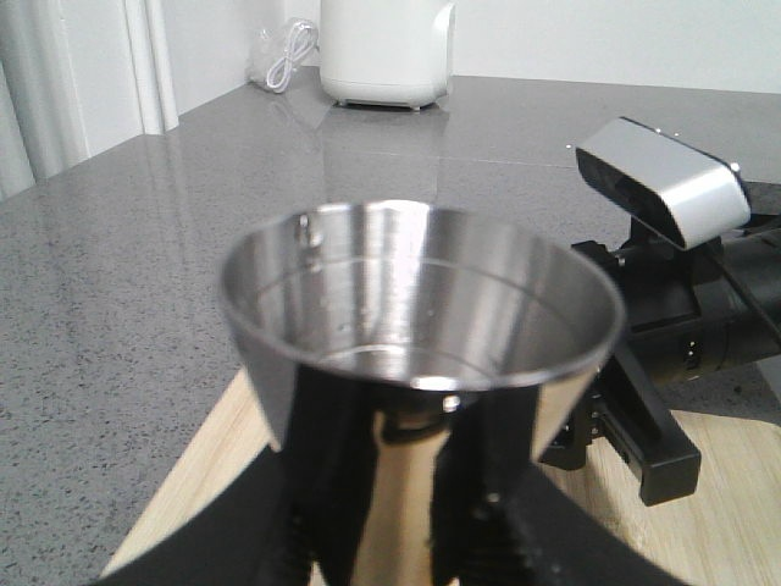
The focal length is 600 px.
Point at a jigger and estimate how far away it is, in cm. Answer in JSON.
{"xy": [421, 342], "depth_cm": 9.9}
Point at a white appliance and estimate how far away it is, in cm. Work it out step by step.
Location: (386, 49)
Edge pixels: (320, 54), (450, 54)
Span in the image = 450 - 320 = 130 px
True span ≈ 20.1 cm
Depth = focal length * true span / span in the image = 600 * 20.1 / 130 = 92.8 cm
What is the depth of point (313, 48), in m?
1.151
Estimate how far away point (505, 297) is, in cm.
9.1
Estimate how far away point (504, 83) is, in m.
1.183
